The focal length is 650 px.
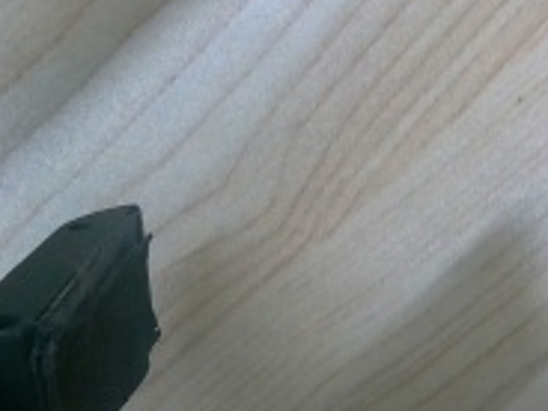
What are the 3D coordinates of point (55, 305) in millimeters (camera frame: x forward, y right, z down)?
(73, -24, 11)

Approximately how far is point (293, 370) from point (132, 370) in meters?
0.031

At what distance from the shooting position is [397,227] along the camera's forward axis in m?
0.112

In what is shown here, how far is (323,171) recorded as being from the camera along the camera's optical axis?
0.114 meters

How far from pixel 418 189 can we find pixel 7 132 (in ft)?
0.237

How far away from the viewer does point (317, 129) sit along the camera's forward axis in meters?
0.115

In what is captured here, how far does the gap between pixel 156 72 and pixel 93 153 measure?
0.018 m

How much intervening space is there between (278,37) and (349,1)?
0.047 feet

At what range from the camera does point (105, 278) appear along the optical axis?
0.273ft

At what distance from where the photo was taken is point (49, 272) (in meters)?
0.081

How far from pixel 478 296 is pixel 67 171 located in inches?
2.95

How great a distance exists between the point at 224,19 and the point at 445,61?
4.0 cm

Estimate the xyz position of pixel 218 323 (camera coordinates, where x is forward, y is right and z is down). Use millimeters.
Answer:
(112, -9, 21)

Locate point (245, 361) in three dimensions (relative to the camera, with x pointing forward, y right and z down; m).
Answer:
(0.111, -0.005, 0.027)

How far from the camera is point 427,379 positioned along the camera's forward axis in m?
0.109

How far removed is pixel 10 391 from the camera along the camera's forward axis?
0.226ft

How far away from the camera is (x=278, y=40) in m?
0.117

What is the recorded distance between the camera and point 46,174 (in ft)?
0.383
